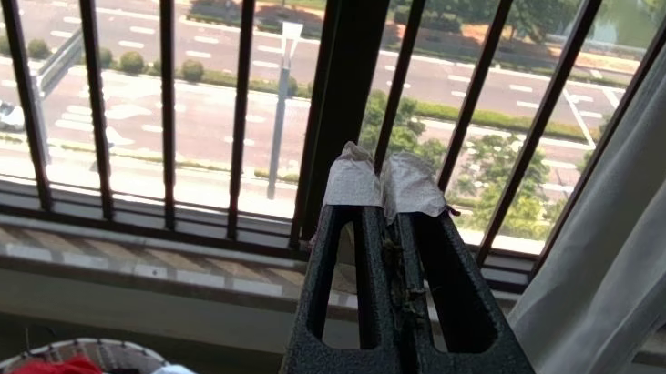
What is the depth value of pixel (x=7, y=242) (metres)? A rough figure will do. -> 1.20m
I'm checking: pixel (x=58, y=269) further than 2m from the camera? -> no
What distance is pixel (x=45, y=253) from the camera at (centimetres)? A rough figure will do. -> 119cm
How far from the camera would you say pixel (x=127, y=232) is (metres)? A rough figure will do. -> 1.24m
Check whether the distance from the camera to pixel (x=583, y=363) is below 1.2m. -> yes
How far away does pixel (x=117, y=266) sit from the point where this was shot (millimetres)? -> 1182mm
